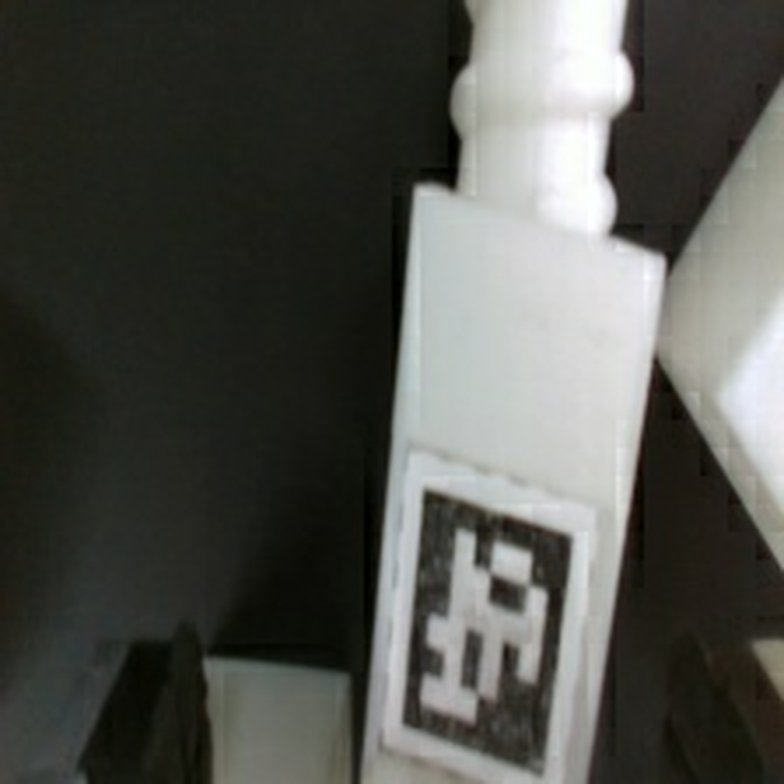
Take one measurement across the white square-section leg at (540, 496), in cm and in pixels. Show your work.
True size ~ 3.0 cm
Endpoints: (390, 483), (627, 504)
Apparent size = sqrt((627 - 390)**2 + (504 - 483)**2) = 238 px
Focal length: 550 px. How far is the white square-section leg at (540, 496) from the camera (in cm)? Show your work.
Distance = focal length * true size / apparent size = 550 * 3.0 / 238 = 6.9 cm
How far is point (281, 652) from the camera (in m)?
0.11
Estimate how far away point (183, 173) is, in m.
0.10
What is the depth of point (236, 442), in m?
0.11
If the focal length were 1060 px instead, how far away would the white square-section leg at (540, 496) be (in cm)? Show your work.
Distance = focal length * true size / apparent size = 1060 * 3.0 / 238 = 13.4 cm
